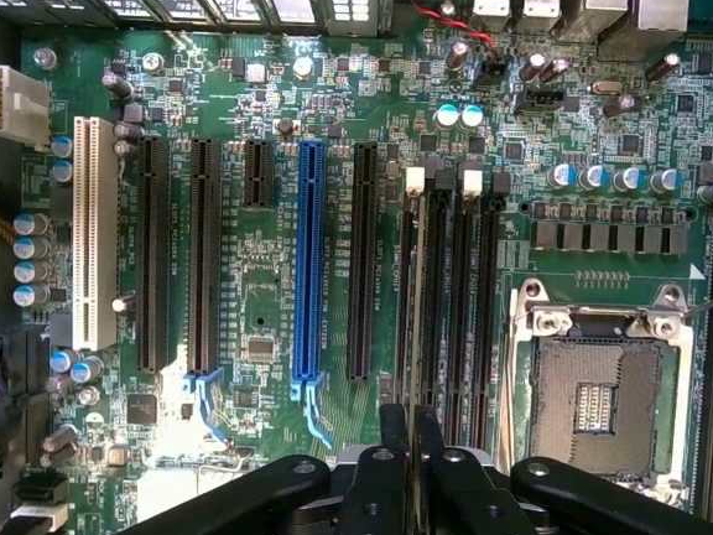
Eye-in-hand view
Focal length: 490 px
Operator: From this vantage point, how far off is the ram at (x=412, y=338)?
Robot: around 19 cm
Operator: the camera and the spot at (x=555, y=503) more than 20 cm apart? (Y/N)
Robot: N
